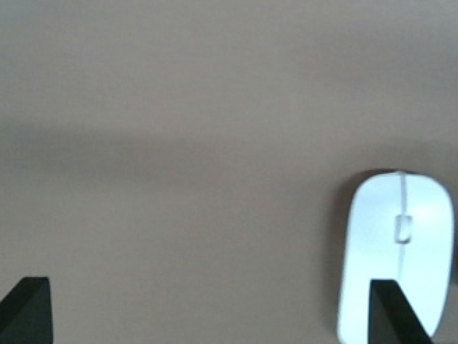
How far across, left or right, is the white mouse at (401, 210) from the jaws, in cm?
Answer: 9.4 cm right.
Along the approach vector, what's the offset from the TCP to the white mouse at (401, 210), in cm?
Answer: About 12.2 cm along the axis.
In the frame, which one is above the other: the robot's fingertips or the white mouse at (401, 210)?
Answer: The white mouse at (401, 210) appears above the robot's fingertips in the frame.
